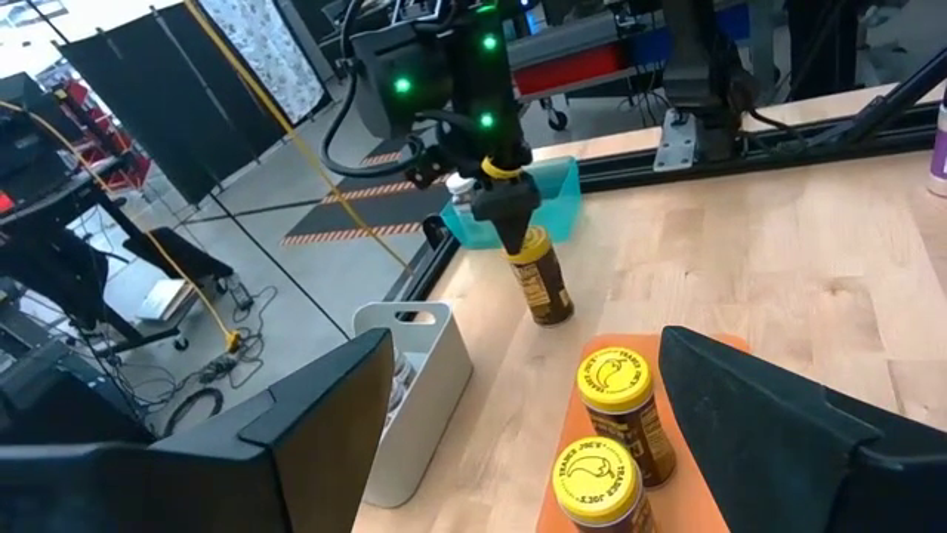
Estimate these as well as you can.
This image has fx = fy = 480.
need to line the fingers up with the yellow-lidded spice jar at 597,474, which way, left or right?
right

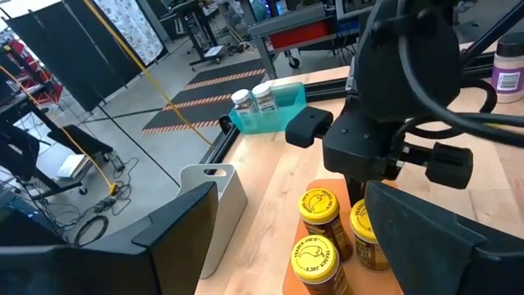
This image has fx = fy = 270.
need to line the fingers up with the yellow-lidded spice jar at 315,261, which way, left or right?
right

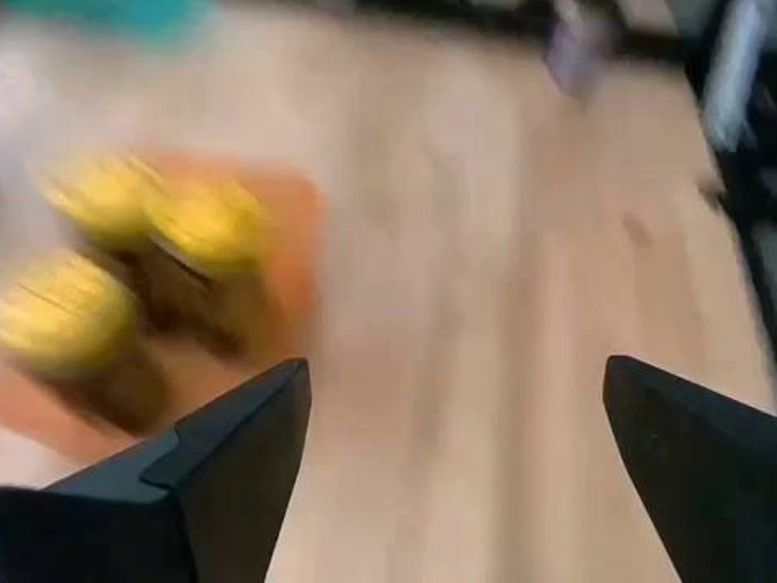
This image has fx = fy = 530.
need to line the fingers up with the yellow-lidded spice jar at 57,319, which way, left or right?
left

